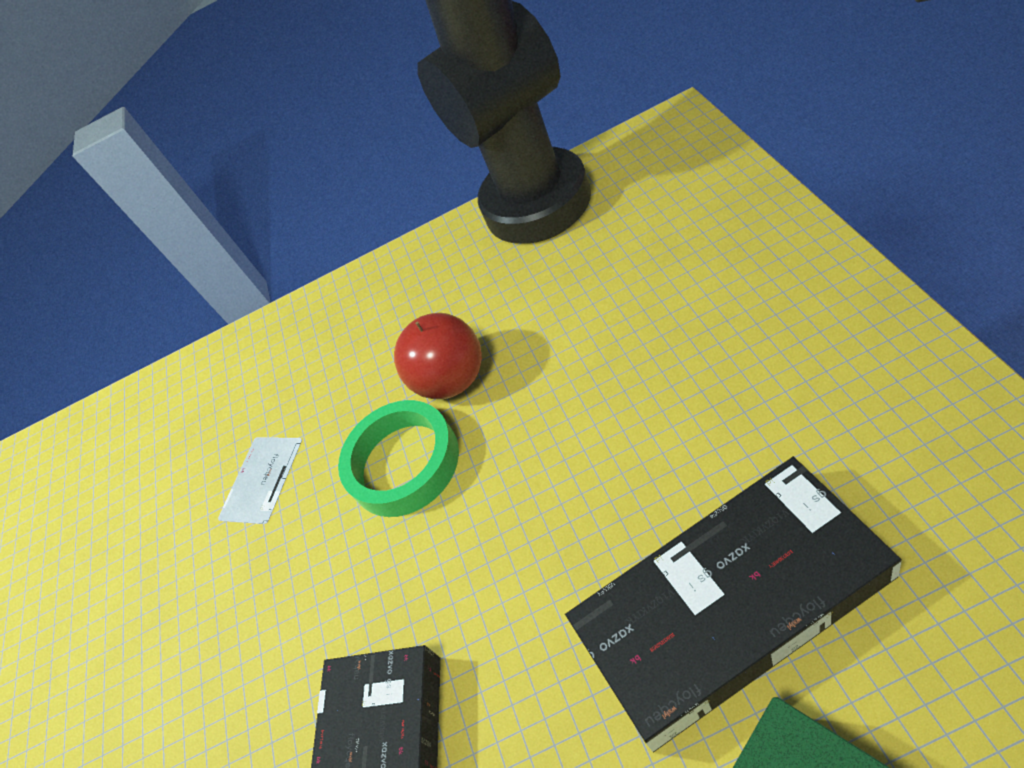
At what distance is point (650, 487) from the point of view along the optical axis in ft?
1.846

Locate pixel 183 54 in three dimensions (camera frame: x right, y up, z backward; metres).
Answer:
(-1.658, 1.663, -3.868)

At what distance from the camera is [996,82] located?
1.993 metres

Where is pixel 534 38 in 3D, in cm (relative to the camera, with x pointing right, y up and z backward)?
(1.9, 28.9, -64.0)

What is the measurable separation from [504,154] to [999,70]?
1939 millimetres

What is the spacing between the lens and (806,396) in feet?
1.857

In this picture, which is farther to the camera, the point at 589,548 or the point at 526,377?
the point at 526,377

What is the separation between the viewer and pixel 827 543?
0.469 metres

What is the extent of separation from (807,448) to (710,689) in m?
0.190

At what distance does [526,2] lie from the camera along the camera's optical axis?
3051mm

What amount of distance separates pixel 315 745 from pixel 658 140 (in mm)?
634

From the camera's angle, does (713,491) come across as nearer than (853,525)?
No

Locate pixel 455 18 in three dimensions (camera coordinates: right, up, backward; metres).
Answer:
(-0.043, 0.281, -0.590)

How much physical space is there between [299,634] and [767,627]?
342 millimetres

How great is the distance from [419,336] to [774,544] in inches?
12.49

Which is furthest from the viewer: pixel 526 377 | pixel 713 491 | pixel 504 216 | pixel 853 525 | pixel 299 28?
pixel 299 28

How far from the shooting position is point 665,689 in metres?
0.449

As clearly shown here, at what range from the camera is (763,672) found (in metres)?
0.462

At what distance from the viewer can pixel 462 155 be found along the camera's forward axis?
8.418 feet

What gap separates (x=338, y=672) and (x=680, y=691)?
0.230 metres

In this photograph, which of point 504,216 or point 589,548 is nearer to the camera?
point 589,548

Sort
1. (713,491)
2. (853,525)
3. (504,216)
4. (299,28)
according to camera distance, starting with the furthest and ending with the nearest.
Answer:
(299,28) → (504,216) → (713,491) → (853,525)

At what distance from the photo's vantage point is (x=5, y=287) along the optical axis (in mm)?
3028
